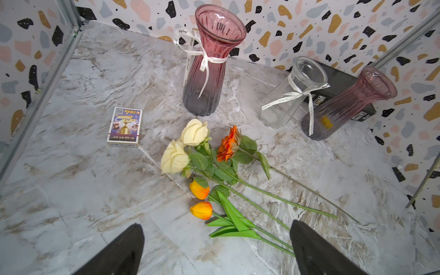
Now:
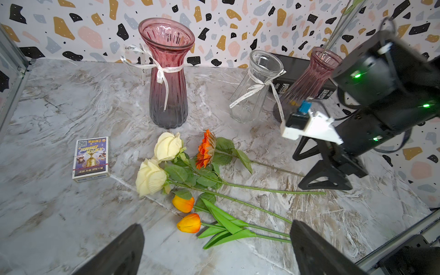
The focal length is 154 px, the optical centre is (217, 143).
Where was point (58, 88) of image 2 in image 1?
[104, 53]
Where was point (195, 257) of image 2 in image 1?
[201, 241]
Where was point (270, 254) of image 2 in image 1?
[270, 259]
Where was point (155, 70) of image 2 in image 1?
[200, 57]
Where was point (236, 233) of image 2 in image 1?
[242, 231]
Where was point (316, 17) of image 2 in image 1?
[373, 31]
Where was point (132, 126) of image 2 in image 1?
[164, 104]
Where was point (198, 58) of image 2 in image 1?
[237, 49]
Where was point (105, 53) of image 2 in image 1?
[150, 27]
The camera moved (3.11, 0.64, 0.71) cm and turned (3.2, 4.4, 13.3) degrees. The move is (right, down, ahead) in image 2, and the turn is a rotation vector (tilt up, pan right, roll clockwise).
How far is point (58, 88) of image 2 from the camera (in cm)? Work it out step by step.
Match in image 1: (104, 53)
Lens distortion: small, but non-square pixels can throw off triangulation
Depth ≈ 41.2 cm
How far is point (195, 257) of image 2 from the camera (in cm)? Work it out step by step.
Match in image 1: (201, 241)
Lens distortion: small, but non-square pixels can throw off triangulation
Depth ≈ 29.3 cm
